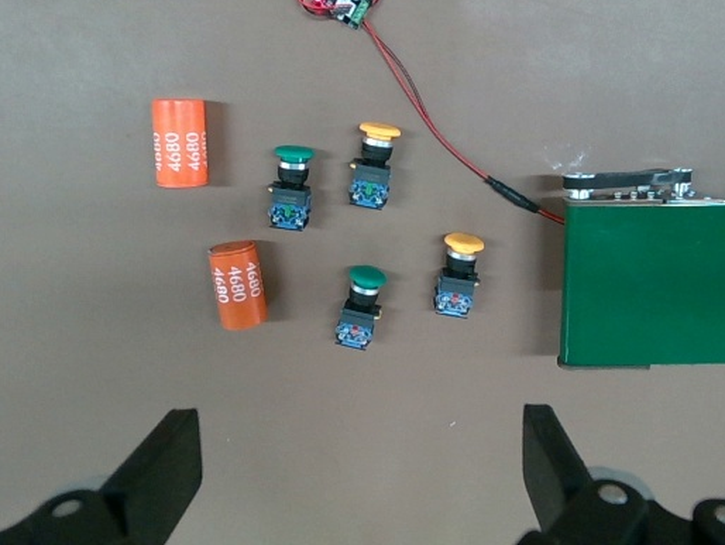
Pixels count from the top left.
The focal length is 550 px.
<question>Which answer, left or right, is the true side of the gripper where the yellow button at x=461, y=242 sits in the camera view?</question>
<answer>right</answer>
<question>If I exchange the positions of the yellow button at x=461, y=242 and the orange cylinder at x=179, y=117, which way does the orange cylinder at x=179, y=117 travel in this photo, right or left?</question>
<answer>right</answer>
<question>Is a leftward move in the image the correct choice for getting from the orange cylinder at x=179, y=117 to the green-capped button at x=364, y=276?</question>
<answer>no</answer>
